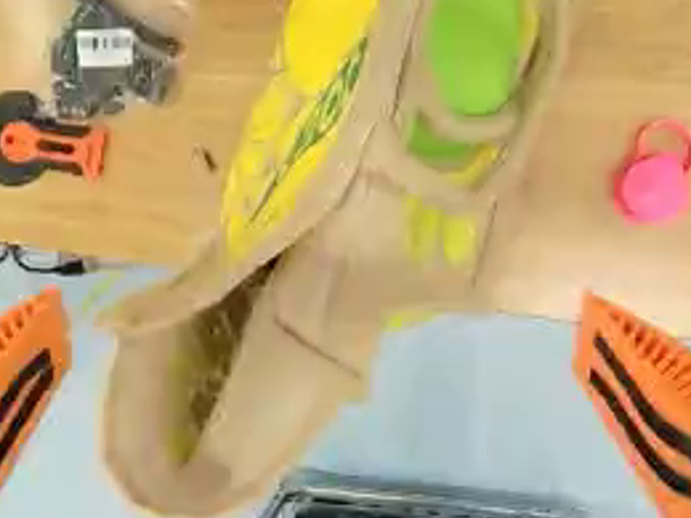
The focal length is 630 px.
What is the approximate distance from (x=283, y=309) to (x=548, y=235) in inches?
11.80

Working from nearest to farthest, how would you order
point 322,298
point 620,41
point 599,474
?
point 322,298 < point 620,41 < point 599,474

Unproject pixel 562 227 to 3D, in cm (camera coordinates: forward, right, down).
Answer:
(52.3, 17.5, -2.7)

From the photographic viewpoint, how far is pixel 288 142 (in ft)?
1.330

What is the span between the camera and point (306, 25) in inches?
17.60

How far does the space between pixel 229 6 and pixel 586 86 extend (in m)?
0.316

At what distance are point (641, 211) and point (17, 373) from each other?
0.456 meters

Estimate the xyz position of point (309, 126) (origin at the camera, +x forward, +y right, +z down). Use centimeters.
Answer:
(37.6, -2.1, -8.0)

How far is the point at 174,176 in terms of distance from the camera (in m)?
0.575

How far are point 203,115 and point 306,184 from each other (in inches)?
13.02

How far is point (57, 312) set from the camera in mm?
171

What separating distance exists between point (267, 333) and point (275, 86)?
240mm

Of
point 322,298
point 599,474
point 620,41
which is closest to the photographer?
point 322,298

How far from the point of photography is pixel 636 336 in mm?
162

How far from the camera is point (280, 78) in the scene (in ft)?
1.554

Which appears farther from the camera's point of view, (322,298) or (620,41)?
(620,41)

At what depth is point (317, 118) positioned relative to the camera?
0.368m

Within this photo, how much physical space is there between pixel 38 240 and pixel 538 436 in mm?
968

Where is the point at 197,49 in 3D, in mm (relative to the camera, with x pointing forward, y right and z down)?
(560, -135, -192)

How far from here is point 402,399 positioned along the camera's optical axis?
1275 mm

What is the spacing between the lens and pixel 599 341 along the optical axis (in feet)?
0.571

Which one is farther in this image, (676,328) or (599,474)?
(599,474)

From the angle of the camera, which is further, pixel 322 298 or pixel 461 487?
pixel 461 487
